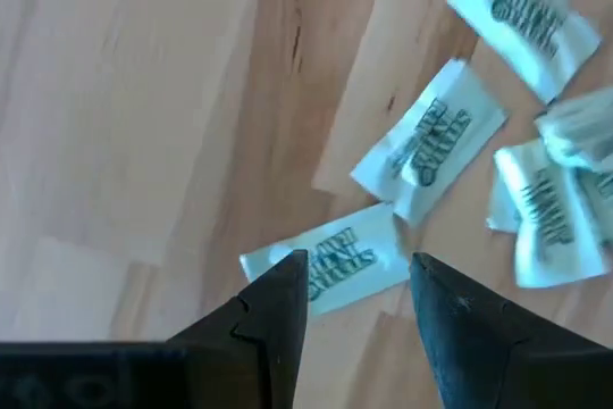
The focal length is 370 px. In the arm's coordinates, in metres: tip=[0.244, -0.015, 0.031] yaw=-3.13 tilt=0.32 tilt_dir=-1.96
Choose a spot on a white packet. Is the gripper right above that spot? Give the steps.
White packet: at (358, 260)
Going straight down, the gripper lands at: (345, 251)
Offset right in the image ≈ 0.006 m
Offset up in the image ≈ -0.003 m
Image right, in the arm's axes = (cos(yaw), sin(yaw)) = (cos(-3.13), sin(-3.13)) = (-1.000, -0.012)
Image up, in the arm's axes = (-sin(yaw), cos(yaw)) = (0.012, -1.000)
Move = offset right × image right + offset up × image up = 0.006 × (-1.000, -0.012) + (-0.003) × (0.012, -1.000) = (-0.006, 0.003) m
Goal = tip + move = (0.244, -0.015) + (-0.006, 0.003) = (0.238, -0.012) m
Distance to move = √((-0.006)² + 0.003²) = 0.007 m
Lined up (within 0.02 m)? 0.007 < 0.02, so yes
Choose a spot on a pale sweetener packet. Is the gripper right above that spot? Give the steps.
Pale sweetener packet: at (411, 166)
Going straight down, the gripper lands at: (345, 251)
Offset right in the image ≈ 0.026 m
Offset up in the image ≈ 0.035 m
Image right, in the arm's axes = (cos(yaw), sin(yaw)) = (cos(-3.13), sin(-3.13)) = (-1.000, -0.012)
Image up, in the arm's axes = (-sin(yaw), cos(yaw)) = (0.012, -1.000)
Move = offset right × image right + offset up × image up = 0.026 × (-1.000, -0.012) + 0.035 × (0.012, -1.000) = (-0.026, -0.035) m
Goal = tip + move = (0.244, -0.015) + (-0.026, -0.035) = (0.218, -0.050) m
Distance to move = √((-0.026)² + (-0.035)²) = 0.044 m
Lined up (within 0.02 m)? 0.044 ≥ 0.02, so no
